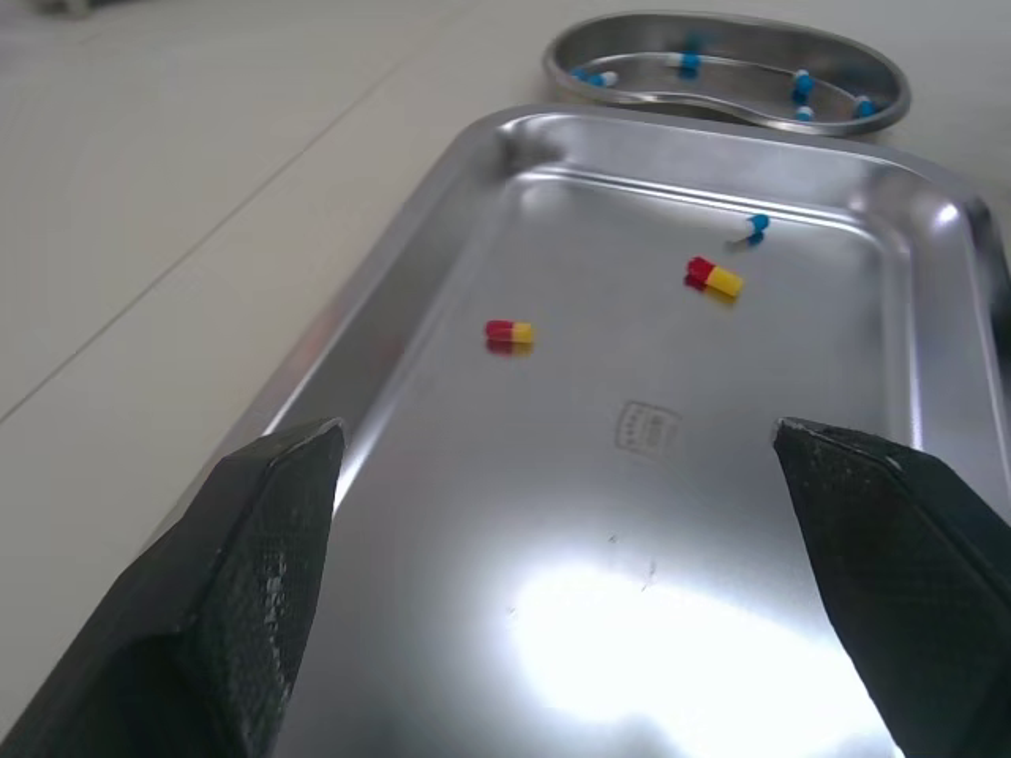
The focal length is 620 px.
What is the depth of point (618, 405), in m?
0.207
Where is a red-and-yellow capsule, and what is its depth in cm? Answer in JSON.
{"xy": [496, 330], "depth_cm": 22.6}
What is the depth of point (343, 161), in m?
0.323
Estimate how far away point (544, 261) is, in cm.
25.7
